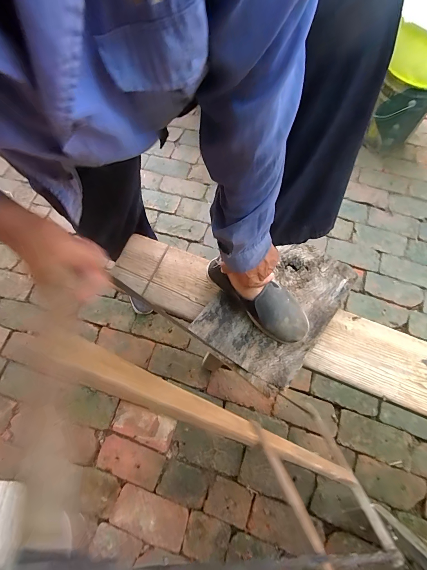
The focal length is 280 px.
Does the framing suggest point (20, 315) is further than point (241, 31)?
Yes

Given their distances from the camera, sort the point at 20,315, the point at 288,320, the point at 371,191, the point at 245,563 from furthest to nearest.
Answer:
1. the point at 371,191
2. the point at 20,315
3. the point at 245,563
4. the point at 288,320

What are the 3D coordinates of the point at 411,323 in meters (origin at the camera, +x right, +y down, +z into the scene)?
(0.815, 0.159, 1.169)

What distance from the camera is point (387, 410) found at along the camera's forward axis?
3.396 ft

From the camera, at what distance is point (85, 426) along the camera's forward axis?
3.425 feet

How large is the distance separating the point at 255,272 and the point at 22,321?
1139mm

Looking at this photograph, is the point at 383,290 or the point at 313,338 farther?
the point at 383,290

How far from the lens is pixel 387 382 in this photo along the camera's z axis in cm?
60.9

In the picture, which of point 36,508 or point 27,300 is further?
point 27,300

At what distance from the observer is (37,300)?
3.984 feet

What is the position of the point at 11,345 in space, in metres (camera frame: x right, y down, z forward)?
(-0.825, 0.245, 1.161)

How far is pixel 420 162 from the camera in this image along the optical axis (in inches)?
59.26

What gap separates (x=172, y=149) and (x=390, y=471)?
1679 mm

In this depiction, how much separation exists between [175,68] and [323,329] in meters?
0.559

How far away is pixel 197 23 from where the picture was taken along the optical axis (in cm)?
18.9

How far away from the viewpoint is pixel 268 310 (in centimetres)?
57.6

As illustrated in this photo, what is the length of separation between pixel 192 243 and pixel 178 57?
1.097 meters

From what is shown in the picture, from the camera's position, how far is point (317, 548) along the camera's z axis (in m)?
0.360

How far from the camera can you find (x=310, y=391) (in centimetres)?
106.4

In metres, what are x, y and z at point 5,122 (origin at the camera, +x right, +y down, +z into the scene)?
(-0.147, -0.115, 0.201)

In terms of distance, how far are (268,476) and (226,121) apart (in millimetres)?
1060

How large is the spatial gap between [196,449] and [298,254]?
765 mm

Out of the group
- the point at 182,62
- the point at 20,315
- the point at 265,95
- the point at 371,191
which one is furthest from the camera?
the point at 371,191
